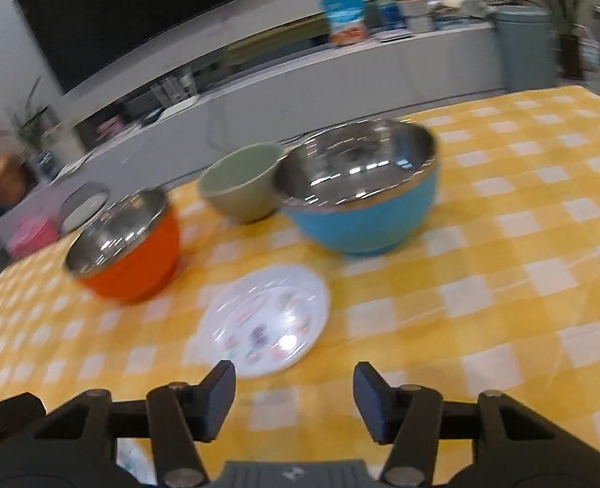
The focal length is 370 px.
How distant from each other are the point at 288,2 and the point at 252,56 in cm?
32.4

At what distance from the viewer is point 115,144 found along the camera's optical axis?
165.2 centimetres

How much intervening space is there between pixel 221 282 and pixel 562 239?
277mm

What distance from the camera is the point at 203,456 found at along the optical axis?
0.20 meters

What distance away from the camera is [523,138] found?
1.123 ft

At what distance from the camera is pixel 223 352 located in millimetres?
249

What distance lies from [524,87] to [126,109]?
74.91 inches

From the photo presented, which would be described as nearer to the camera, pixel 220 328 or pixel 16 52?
pixel 220 328

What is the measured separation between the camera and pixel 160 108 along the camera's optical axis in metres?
1.70

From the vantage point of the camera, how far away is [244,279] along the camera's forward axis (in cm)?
29.1

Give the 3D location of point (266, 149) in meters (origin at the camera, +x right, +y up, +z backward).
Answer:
(-0.035, 0.100, -0.390)

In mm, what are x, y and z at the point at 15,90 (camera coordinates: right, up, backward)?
(-1632, 943, -1584)

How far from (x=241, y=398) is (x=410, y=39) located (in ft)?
5.10

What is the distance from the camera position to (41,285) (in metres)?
0.47

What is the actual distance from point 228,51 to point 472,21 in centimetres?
114.0

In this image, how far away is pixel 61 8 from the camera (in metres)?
1.30

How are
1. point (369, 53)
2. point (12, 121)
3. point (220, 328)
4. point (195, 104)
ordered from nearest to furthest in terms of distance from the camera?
1. point (220, 328)
2. point (369, 53)
3. point (195, 104)
4. point (12, 121)

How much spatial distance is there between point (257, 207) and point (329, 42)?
157.5cm

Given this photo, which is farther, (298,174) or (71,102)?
(71,102)

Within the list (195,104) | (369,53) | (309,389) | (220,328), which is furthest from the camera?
(195,104)

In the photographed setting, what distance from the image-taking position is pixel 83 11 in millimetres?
1337

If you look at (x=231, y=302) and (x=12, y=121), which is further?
(x=12, y=121)

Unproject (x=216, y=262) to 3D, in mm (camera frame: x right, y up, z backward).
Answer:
(-78, -16, -346)
